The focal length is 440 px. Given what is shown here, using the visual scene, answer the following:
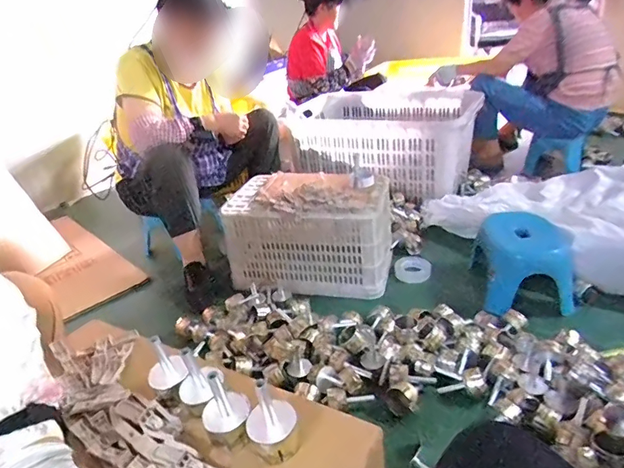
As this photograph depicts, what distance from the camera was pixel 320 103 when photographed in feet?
8.610

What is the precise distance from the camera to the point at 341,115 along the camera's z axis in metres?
2.797

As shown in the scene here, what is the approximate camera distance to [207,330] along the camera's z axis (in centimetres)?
131.8

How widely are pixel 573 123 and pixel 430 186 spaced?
902 mm

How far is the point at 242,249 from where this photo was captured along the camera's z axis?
1.518 meters

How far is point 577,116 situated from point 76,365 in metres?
2.460

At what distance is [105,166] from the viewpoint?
182.3 centimetres

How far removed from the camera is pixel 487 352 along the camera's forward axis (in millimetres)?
1081

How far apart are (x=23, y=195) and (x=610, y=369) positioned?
7.273 ft

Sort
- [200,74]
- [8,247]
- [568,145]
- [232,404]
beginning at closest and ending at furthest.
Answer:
[232,404] → [200,74] → [8,247] → [568,145]

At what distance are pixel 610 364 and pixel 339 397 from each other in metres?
0.589

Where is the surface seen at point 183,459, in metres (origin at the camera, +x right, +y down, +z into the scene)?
(-0.160, 0.280, 0.551)

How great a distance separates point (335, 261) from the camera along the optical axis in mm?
1453

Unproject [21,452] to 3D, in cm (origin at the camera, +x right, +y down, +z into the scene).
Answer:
(-30.9, 23.2, 47.2)

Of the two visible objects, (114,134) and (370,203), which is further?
(114,134)

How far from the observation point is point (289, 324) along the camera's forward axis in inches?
49.99

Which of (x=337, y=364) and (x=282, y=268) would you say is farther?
(x=282, y=268)

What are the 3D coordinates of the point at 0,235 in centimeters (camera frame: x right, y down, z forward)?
(-134.8, 0.7, 191.9)

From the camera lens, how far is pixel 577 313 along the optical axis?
52.29 inches

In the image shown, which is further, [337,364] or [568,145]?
[568,145]

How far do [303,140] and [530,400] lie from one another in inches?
61.44

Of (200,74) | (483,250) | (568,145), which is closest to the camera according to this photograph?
(483,250)

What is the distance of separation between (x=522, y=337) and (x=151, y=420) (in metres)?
0.951
